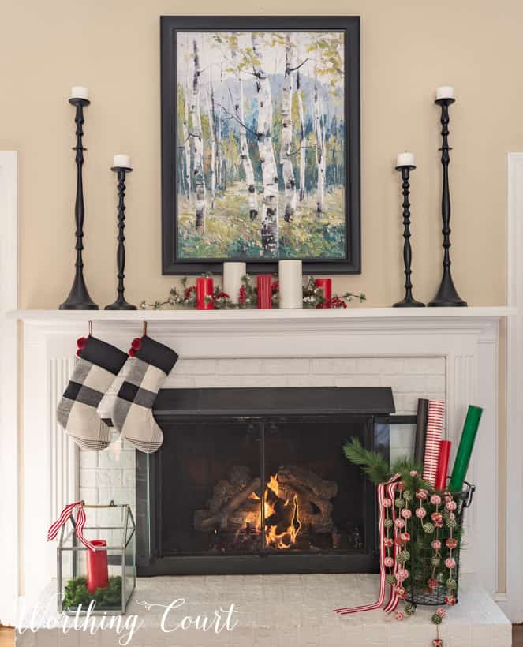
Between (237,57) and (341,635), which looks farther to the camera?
(237,57)

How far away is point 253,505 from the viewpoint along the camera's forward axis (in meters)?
2.48

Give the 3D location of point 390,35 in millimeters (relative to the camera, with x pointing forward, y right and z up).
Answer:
(2553, 532, 1192)

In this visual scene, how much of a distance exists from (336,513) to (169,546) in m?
0.68

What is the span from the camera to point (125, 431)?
2311 mm

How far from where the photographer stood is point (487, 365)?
257 cm

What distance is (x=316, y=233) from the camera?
2.54 meters

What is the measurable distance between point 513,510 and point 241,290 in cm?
146

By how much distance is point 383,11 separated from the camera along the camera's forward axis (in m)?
2.55

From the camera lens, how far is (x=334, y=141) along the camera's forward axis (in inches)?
100

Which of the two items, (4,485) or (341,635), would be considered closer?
(341,635)

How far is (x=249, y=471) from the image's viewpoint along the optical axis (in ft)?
8.14

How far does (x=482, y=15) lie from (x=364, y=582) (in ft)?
7.68

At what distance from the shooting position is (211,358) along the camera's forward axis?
2.46m

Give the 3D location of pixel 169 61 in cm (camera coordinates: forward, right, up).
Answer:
(251, -37, 107)

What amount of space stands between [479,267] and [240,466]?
4.22ft

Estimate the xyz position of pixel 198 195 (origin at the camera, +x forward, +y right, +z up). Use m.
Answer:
(2.54, -0.26, 0.53)

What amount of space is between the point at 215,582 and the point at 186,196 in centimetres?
154

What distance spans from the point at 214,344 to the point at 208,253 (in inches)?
15.0

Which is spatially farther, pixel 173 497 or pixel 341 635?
pixel 173 497

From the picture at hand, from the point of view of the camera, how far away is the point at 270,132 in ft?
8.34
